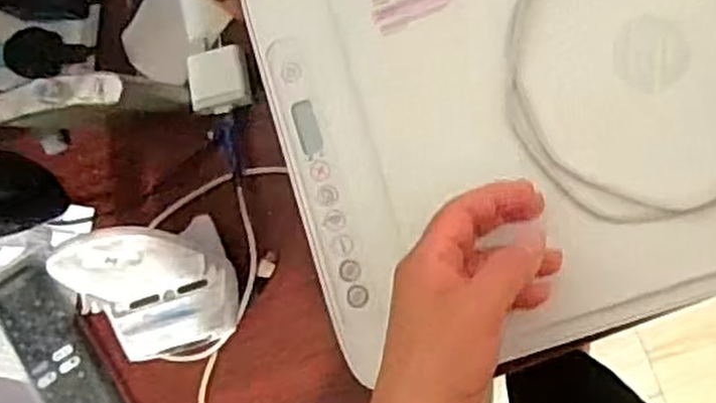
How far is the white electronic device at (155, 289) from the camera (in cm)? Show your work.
Edge pixels: (49, 274), (236, 274)
Physical size ≈ 12.5 cm
Size in the image = 236 - 49 = 187 px
Focal length ≈ 790 px
Distance from the camera = focal length * physical size / size in the image = 790 * 12.5 / 187 = 52.8 cm
